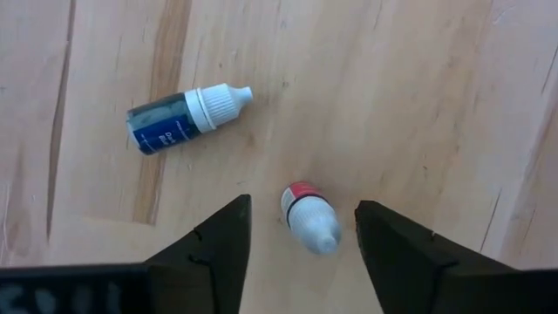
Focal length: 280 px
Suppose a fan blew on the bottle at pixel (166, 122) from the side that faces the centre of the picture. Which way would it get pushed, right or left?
Left

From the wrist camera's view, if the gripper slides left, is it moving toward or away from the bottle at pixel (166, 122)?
Toward

